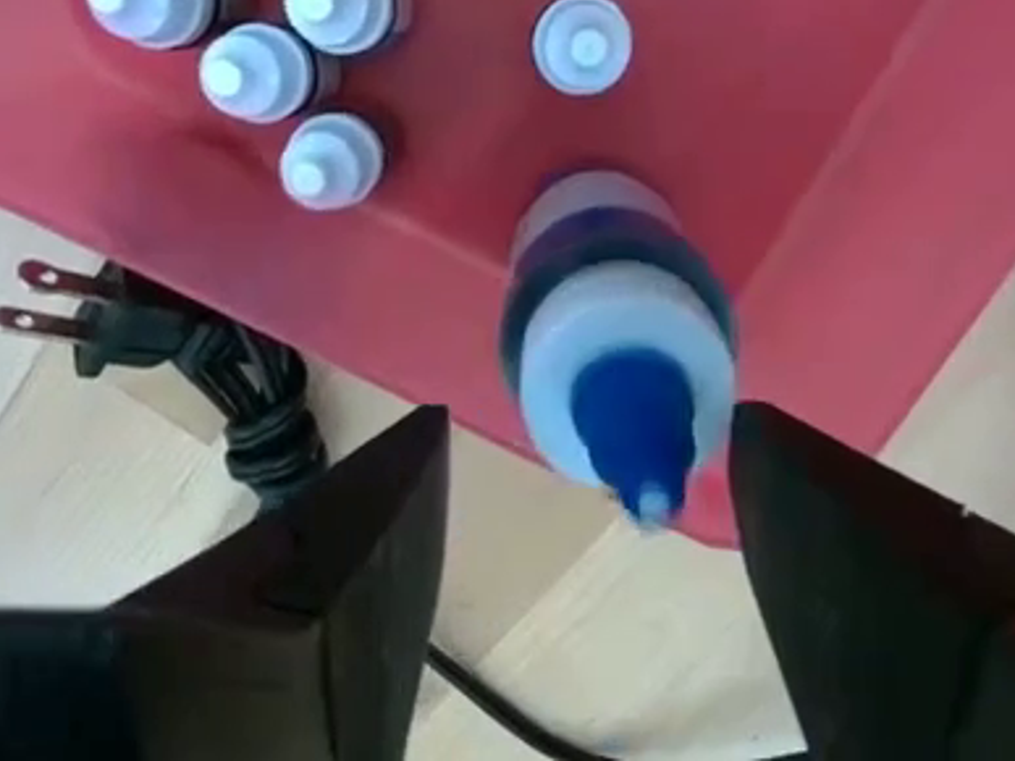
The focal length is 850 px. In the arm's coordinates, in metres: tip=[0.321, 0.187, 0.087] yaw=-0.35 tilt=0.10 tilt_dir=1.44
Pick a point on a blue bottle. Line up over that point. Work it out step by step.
Blue bottle: pixel (615, 342)
Going straight down, the gripper lands at: (600, 443)
Error right in the picture ≈ 0.002 m
Error up in the picture ≈ 0.011 m
Picture right, in the arm's axes = (cos(yaw), sin(yaw)) = (cos(-0.35), sin(-0.35)) = (0.939, -0.343)
Picture up, in the arm's axes = (-sin(yaw), cos(yaw)) = (0.343, 0.939)
Move = error right * picture right + error up * picture up = 0.002 * (0.939, -0.343) + 0.011 * (0.343, 0.939) = (0.006, 0.010) m
New position = tip + move = (0.321, 0.187) + (0.006, 0.010) = (0.327, 0.197) m
Length of the move = sqrt(0.006^2 + 0.010^2) = 0.012 m
Lined up already (within 0.02 m)? 0.012 < 0.02, so yes
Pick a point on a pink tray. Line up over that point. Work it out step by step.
Pink tray: pixel (935, 106)
Going straight down, the gripper lands at: (600, 443)
Error right in the picture ≈ 0.080 m
Error up in the picture ≈ 0.039 m
Picture right, in the arm's axes = (cos(yaw), sin(yaw)) = (cos(-0.35), sin(-0.35)) = (0.939, -0.343)
Picture up, in the arm's axes = (-sin(yaw), cos(yaw)) = (0.343, 0.939)
Move = error right * picture right + error up * picture up = 0.080 * (0.939, -0.343) + 0.039 * (0.343, 0.939) = (0.088, 0.009) m
New position = tip + move = (0.321, 0.187) + (0.088, 0.009) = (0.409, 0.196) m
Length of the move = sqrt(0.088^2 + 0.009^2) = 0.088 m
Lined up already (within 0.02 m)? 0.088 >= 0.02, so no
